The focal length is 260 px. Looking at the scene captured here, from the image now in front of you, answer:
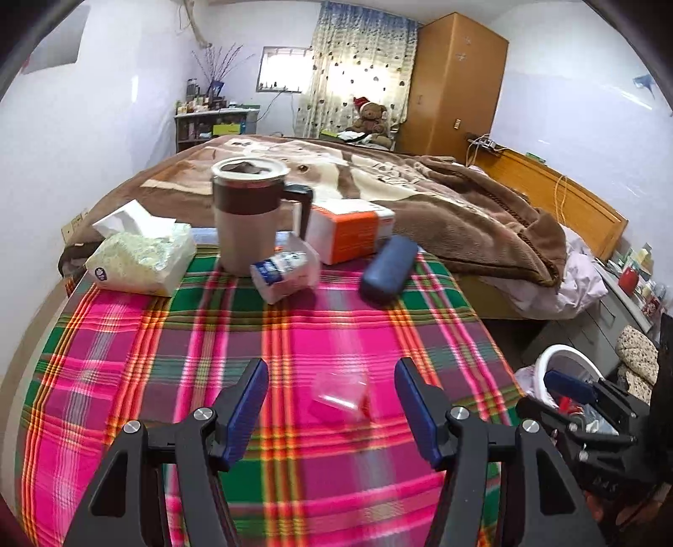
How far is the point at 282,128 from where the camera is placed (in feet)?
7.081

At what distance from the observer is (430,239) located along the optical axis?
60.6cm

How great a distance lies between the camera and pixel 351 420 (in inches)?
7.72

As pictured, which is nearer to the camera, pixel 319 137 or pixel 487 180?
pixel 487 180

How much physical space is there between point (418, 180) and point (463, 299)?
1010 millimetres

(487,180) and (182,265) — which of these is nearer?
(182,265)

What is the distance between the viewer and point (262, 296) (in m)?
0.275

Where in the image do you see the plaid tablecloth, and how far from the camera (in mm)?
(125, 336), 205 mm

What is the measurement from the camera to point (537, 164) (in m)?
1.091

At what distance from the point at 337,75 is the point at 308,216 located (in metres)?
2.497

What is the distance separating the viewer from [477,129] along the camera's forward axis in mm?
1560

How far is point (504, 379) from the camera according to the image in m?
0.243

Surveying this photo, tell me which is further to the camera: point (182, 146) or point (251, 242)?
point (182, 146)

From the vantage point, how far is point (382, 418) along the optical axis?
20.1cm

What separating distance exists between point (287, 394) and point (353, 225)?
223mm

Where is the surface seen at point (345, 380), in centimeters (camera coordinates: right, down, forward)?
(1.1, 7.7, 22.6)

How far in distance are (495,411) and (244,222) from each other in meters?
0.332

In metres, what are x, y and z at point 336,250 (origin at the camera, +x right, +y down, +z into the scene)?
(0.004, -0.058, 0.331)
